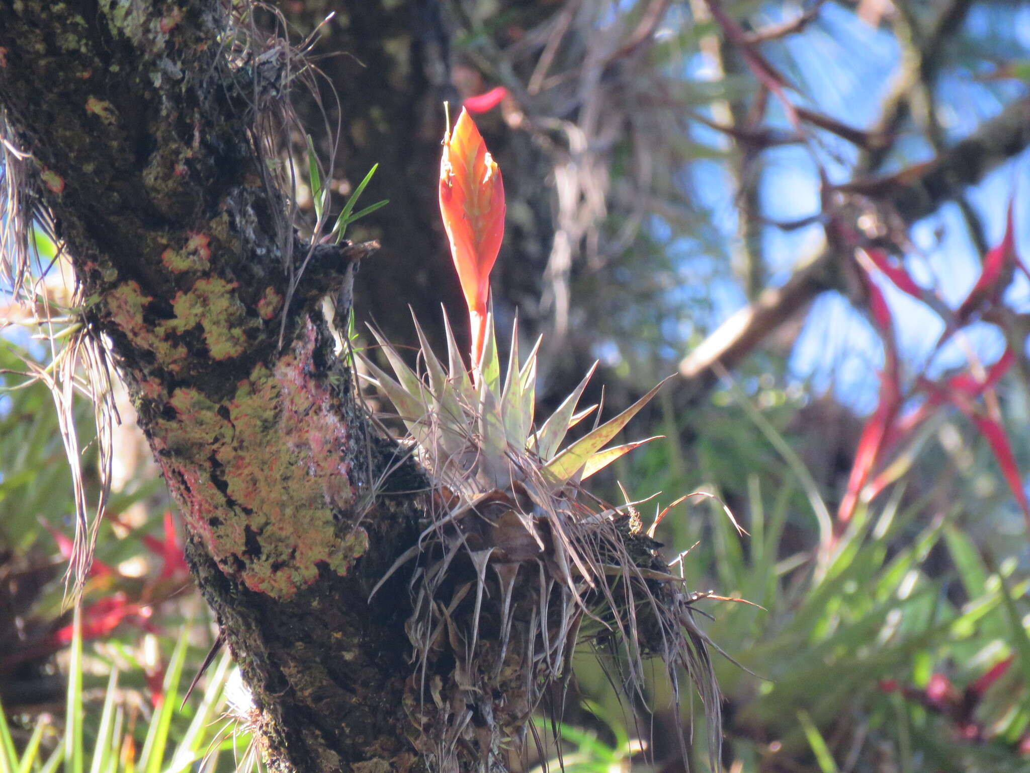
Input: I'd like the distance from the camera to the spot at [18, 54].
Output: About 18.2 inches.
Input: Give me the range from the camera to the spiky leaf at [592, 443].
Output: About 23.0 inches.
Input: Estimate depth: the orange red flower spike.
Output: About 22.4 inches.
Input: What distance separates the spot at [302, 482] from the camera?
Output: About 21.1 inches.
Input: how far away is the spot at [507, 620] from the camera in this shot
Output: About 21.1 inches.
Input: Need depth of the spot at [142, 268] from the camera.
Output: About 19.5 inches.
